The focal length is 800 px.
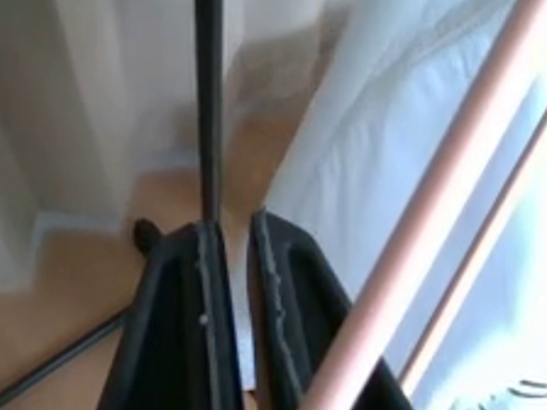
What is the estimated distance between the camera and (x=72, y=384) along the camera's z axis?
1.192 m

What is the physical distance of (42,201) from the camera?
1.208 m

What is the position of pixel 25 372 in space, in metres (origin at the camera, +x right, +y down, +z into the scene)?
(-0.390, 0.263, 1.190)

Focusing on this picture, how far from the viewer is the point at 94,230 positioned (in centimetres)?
132.0

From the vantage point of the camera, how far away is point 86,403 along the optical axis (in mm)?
1171

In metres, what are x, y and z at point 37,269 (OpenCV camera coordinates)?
(-0.396, 0.108, 1.286)

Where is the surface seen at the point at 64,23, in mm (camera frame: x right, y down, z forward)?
(-240, -207, 904)

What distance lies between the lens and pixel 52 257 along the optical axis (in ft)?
4.270

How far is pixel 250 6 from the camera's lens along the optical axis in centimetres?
109.1

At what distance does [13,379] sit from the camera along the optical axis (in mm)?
1182

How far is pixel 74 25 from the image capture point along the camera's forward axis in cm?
91.5

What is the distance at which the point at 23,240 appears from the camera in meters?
1.215
